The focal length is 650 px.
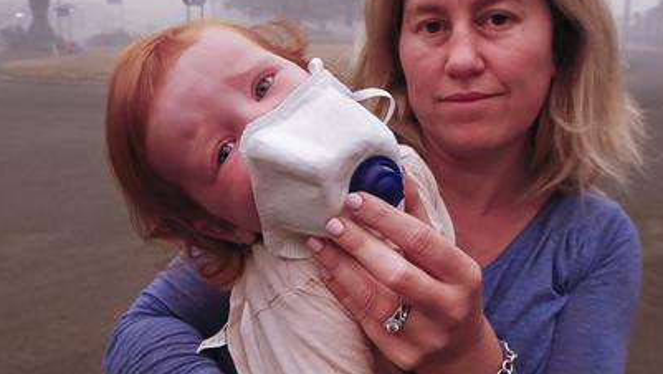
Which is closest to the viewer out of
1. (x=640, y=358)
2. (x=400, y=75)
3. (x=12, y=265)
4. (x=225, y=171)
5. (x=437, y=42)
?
(x=225, y=171)

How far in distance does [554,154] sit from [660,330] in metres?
2.84

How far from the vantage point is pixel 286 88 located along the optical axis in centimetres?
117

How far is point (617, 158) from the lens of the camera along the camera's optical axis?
1450 mm

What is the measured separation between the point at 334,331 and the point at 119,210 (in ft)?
18.4

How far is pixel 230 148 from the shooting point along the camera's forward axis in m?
1.14

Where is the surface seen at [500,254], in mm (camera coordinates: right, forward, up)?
(354, 1364, -139)

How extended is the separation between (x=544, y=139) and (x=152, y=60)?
86 centimetres

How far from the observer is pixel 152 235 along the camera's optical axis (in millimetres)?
1404

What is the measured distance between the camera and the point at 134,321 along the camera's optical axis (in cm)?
142

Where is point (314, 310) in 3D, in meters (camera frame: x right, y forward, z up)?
(-0.02, 1.00, -0.19)

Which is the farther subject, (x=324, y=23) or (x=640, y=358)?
(x=324, y=23)

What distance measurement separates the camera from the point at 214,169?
1.14 m

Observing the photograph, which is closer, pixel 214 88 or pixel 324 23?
pixel 214 88

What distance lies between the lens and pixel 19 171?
7980 millimetres

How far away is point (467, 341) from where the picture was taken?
0.96 metres

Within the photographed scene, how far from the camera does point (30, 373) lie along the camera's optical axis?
3.43m

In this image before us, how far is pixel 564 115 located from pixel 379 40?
455 millimetres

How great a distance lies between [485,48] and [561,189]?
394 millimetres

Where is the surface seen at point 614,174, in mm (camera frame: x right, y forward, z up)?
(650, 1480, 29)

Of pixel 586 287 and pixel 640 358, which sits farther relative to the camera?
pixel 640 358

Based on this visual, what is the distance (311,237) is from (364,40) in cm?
73

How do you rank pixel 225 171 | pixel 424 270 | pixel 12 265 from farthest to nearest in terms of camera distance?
pixel 12 265 > pixel 225 171 > pixel 424 270
